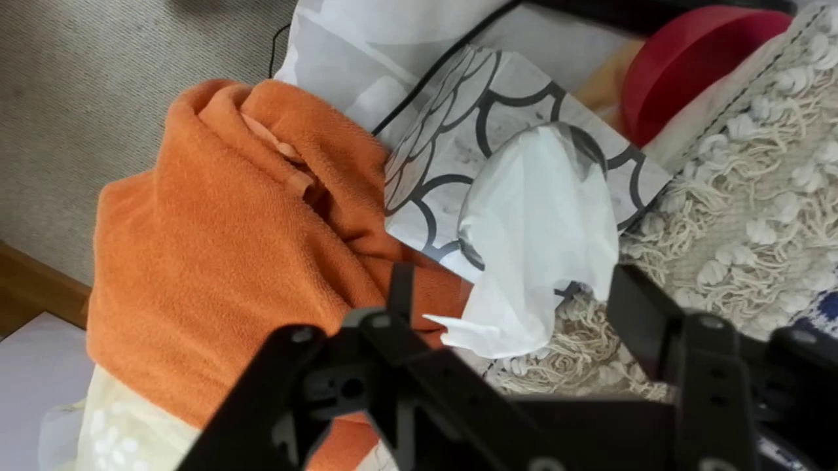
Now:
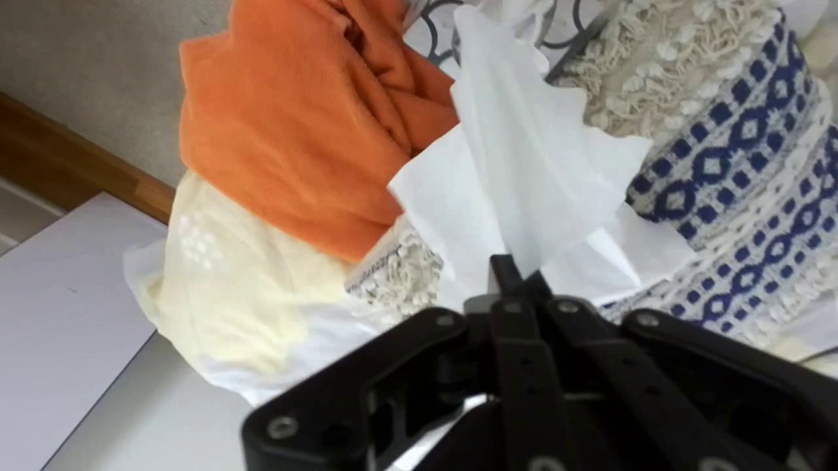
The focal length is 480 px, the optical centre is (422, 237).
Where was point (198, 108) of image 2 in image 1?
[106, 291]
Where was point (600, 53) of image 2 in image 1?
[663, 233]
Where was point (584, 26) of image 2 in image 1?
[644, 203]
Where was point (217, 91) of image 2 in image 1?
[130, 271]
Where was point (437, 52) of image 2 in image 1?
[436, 245]
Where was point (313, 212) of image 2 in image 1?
hidden
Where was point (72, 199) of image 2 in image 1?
[8, 323]
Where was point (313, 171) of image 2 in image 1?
hidden
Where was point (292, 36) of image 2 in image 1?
[233, 203]
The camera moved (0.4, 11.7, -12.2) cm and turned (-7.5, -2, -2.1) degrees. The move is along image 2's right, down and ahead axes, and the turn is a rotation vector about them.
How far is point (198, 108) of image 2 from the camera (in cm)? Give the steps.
Match in image 1: (106, 291)
Lens distortion: small
With the camera's turn undone = (106, 291) rotated by (7.5, 2, 2.1) degrees = (130, 216)
Disparity in y = 216 − 108 = 108 px
Pixels from centre = 216 − 237 = -21 px
Depth = (focal length × move down − pixels from centre × move ahead) ÷ disparity = (480 × 11.7 − (-21) × (-12.2)) ÷ 108 = (5616 − 256.2) ÷ 108 = 5359.8 ÷ 108 = 49.6 cm
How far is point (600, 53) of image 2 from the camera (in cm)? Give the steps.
Match in image 1: (663, 233)
Lens distortion: small
With the camera's turn undone = (663, 233) rotated by (7.5, 2, 2.1) degrees = (688, 179)
Disparity in y = 179 − 53 = 126 px
Pixels from centre = 179 − 237 = -58 px
Depth = (focal length × move down − pixels from centre × move ahead) ÷ disparity = (480 × 11.7 − (-58) × (-12.2)) ÷ 126 = (5616 − 707.6) ÷ 126 = 4908.4 ÷ 126 = 39.0 cm
